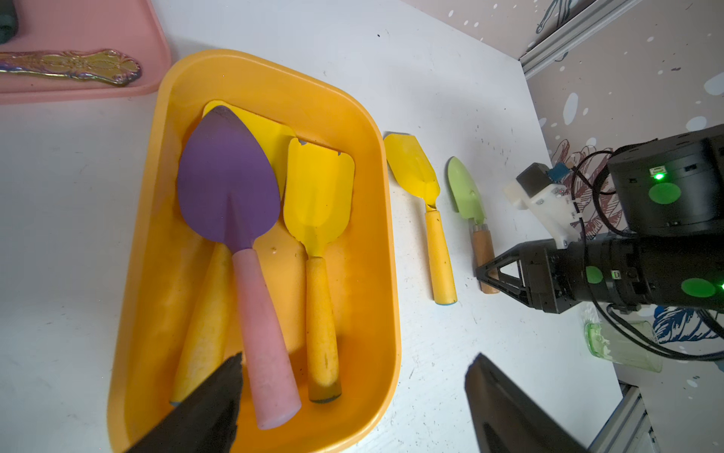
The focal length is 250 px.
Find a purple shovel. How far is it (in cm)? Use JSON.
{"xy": [230, 202], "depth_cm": 19.4}
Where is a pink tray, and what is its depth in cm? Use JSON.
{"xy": [59, 24], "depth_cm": 18.2}
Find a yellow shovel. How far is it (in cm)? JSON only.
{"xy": [320, 170], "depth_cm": 23.8}
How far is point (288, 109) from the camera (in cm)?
22.5
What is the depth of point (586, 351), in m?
0.457
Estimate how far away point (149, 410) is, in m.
0.137
